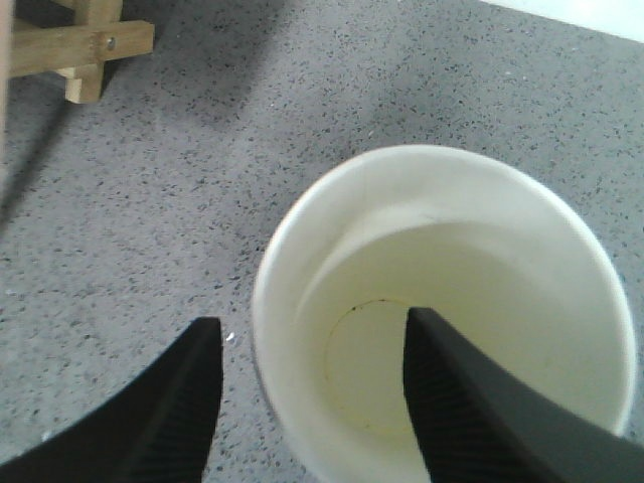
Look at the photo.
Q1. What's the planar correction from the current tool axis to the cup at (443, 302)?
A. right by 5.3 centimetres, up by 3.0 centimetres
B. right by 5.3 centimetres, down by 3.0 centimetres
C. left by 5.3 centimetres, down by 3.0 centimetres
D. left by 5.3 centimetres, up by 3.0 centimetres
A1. B

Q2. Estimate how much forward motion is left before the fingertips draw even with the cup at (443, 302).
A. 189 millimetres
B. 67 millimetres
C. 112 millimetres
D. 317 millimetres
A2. B

